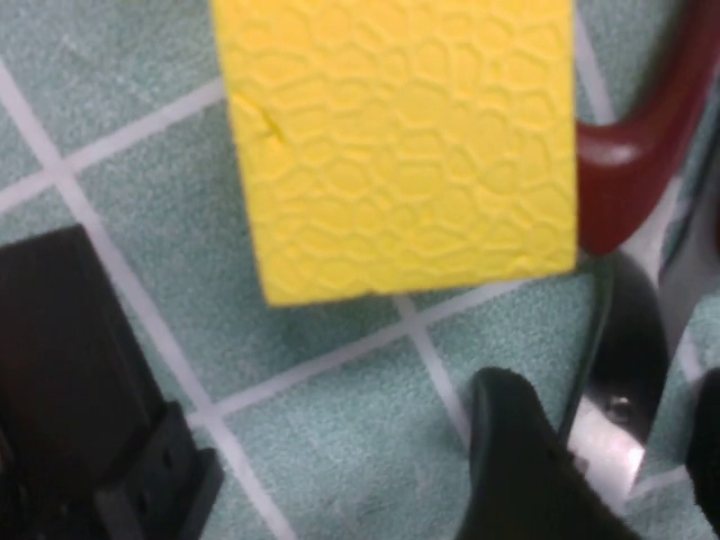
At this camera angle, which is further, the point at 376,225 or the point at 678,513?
the point at 678,513

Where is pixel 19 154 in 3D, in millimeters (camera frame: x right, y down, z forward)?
(-56, -22, 114)

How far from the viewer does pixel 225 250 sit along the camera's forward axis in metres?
0.119

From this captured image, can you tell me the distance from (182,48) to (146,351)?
0.054m

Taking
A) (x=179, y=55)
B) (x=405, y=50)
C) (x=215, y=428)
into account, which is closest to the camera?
(x=405, y=50)

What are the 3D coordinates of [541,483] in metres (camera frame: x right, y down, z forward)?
(0.020, 0.022, 0.075)

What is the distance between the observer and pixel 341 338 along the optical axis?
125mm

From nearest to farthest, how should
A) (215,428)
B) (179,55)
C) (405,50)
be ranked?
(405,50) < (179,55) < (215,428)

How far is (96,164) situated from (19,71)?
18 mm

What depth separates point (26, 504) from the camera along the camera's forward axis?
0.391ft

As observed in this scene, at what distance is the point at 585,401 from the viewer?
12.4 cm

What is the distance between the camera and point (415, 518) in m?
0.139

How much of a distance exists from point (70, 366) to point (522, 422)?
7.3cm

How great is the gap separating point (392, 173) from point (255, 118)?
0.017 meters

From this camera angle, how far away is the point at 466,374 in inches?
5.00

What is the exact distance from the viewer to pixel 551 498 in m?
0.071

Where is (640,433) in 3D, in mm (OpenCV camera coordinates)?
(52, 27, 125)

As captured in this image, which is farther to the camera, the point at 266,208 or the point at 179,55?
the point at 179,55

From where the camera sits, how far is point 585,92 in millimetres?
108

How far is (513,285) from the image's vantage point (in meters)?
0.120

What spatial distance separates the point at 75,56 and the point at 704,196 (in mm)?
103

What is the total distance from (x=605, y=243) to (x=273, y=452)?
73 millimetres
